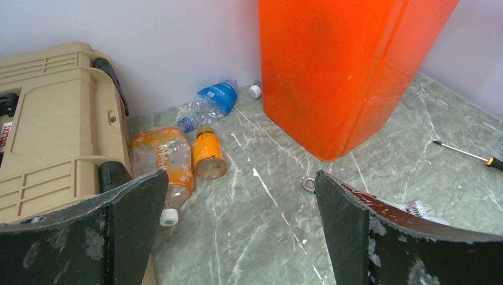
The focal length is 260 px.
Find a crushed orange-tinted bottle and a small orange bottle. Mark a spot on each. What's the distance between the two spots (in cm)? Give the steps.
Crushed orange-tinted bottle: at (162, 157), depth: about 47.9 cm
Small orange bottle: at (208, 155), depth: about 48.0 cm
Offset in the image plane: about 8.7 cm
Depth offset = 48.0 - 47.9 = 0.1 cm
Straight-line distance = sqrt(offset in the image plane^2 + depth offset^2) = sqrt(8.7^2 + 0.1^2) = 8.7 cm
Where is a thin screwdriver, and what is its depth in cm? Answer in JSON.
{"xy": [468, 154], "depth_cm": 54.7}
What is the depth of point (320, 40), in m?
0.382
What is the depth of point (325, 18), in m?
0.353
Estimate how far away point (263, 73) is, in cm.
55.6
